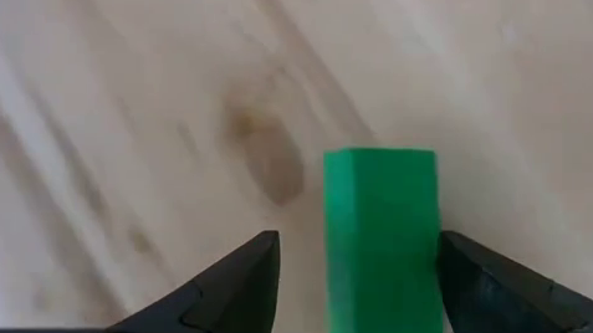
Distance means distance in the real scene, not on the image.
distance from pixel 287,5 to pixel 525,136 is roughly 0.08 metres
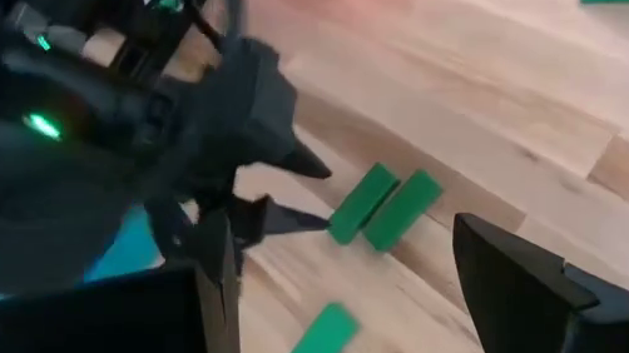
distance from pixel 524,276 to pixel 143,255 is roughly 0.45 metres
